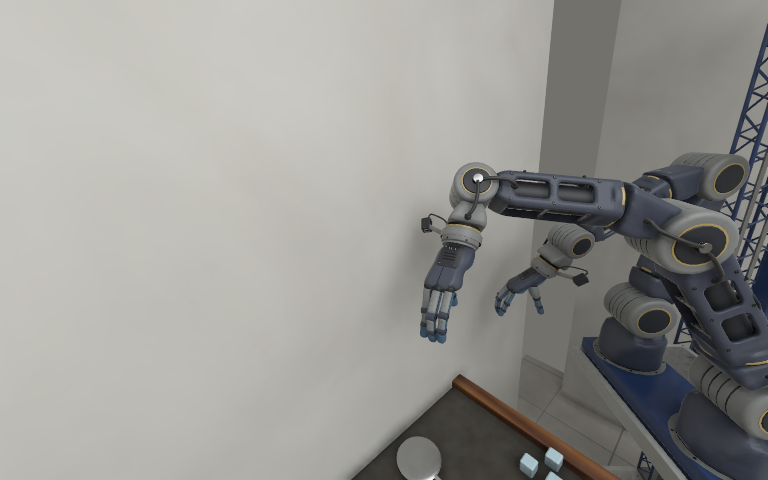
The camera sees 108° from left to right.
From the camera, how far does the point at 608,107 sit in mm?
1199

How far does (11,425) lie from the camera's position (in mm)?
279

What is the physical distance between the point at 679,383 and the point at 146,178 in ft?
3.835

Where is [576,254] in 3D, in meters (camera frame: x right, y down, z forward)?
(0.443, 0.033, 0.649)

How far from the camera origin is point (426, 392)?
0.750m

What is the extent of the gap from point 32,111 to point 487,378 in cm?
116.0

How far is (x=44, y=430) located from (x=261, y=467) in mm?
294

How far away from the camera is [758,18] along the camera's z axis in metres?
0.874

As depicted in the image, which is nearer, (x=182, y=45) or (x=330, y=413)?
(x=182, y=45)

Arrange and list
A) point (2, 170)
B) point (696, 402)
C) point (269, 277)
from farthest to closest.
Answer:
point (696, 402)
point (269, 277)
point (2, 170)

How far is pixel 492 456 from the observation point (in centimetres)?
63.7

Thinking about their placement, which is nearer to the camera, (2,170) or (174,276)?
(2,170)

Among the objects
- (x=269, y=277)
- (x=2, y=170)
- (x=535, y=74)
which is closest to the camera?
(x=2, y=170)

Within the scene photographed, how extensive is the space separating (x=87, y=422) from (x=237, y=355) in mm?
156

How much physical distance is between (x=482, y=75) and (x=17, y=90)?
712 mm

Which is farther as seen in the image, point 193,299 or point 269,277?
point 269,277

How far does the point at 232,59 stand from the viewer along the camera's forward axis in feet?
1.100

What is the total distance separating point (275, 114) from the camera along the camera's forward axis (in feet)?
1.238

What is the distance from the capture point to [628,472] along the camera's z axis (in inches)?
45.34

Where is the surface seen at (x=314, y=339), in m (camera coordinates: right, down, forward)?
(-0.120, 0.172, 0.488)

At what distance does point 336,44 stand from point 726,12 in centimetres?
136.3

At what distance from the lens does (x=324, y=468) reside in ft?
1.852

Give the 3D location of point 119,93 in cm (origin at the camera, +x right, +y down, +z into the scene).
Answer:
(-26.4, -14.6, 28.1)
